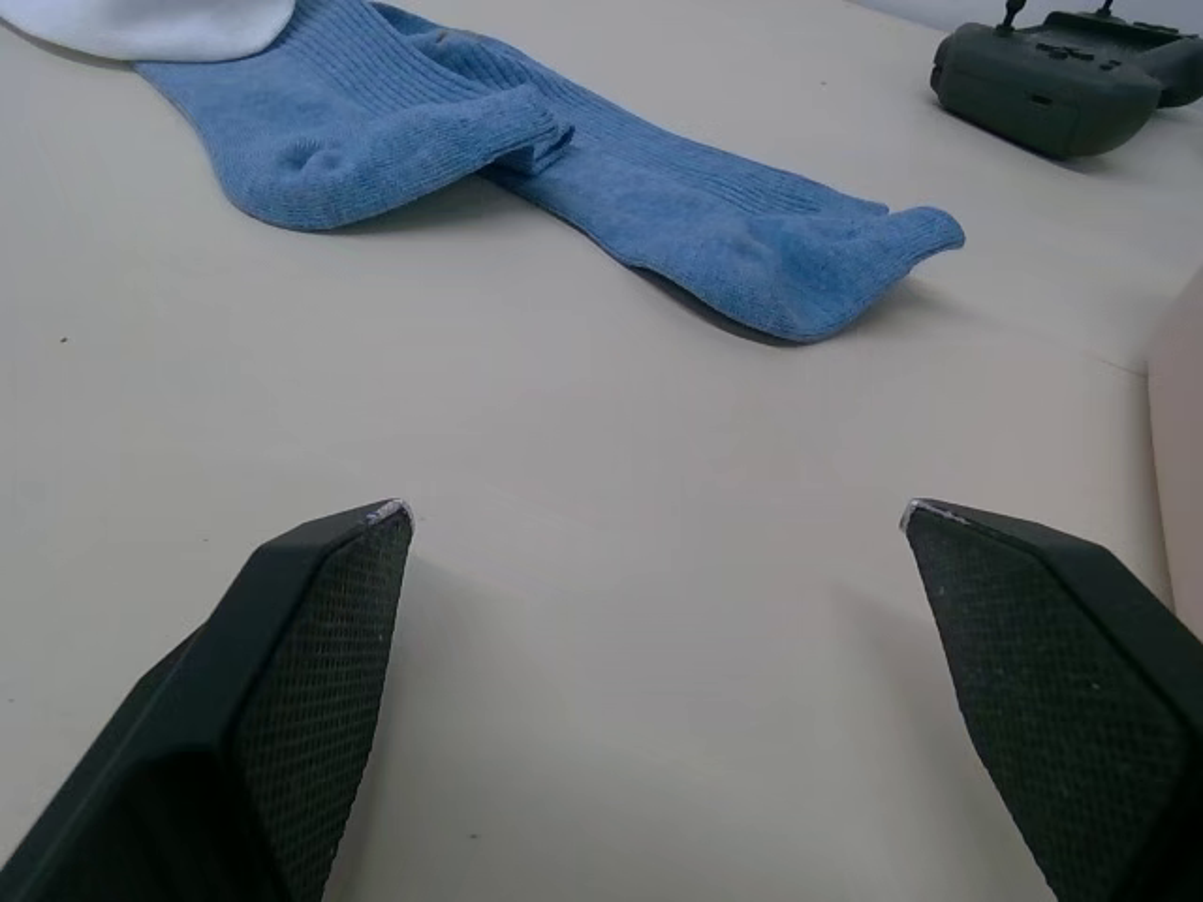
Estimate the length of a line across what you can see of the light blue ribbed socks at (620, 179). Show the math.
Real size: about 24.5 cm
Edge pixels: (137, 71), (942, 251)
Size in pixels = sqrt((942 - 137)^2 + (251 - 71)^2) = 825 px
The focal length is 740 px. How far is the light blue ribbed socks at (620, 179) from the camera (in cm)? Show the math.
Depth = focal length * real size / size in pixels = 740 * 24.5 / 825 = 22.0 cm
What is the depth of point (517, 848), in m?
0.089
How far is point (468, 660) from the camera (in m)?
0.105
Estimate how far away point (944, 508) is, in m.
0.094
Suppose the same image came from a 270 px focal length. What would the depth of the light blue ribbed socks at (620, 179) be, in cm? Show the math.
Depth = focal length * real size / size in pixels = 270 * 24.5 / 825 = 8.0 cm
